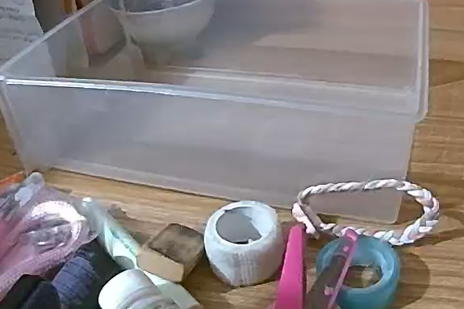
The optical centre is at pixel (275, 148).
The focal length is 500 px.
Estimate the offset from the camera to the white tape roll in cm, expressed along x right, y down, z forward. -1.2, 4.5, 24.4
